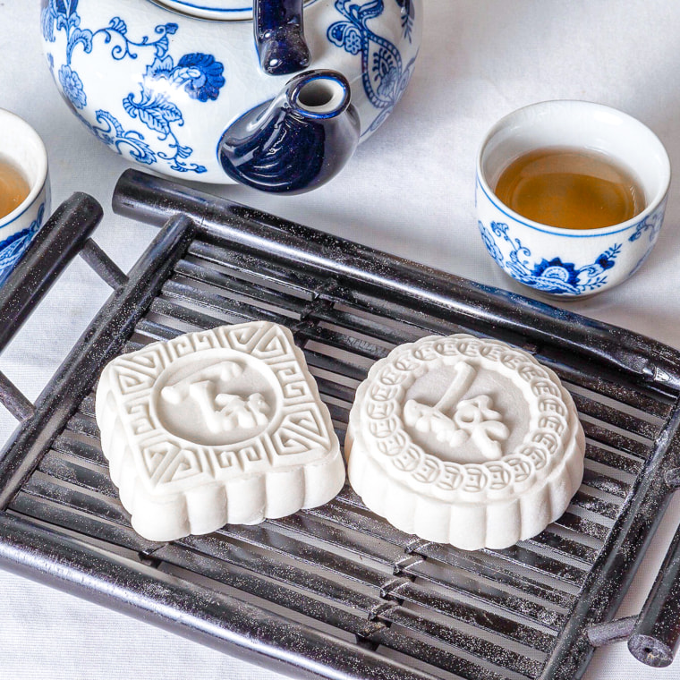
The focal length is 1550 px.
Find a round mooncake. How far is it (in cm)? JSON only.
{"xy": [465, 442], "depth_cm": 45.6}
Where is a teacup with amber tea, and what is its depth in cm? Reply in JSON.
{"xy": [571, 196], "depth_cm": 53.5}
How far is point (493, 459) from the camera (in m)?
0.454
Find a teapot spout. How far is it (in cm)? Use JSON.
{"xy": [293, 135], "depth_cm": 49.2}
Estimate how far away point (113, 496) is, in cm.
47.2
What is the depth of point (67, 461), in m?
0.479
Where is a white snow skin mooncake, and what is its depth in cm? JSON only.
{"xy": [216, 430], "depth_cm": 45.8}
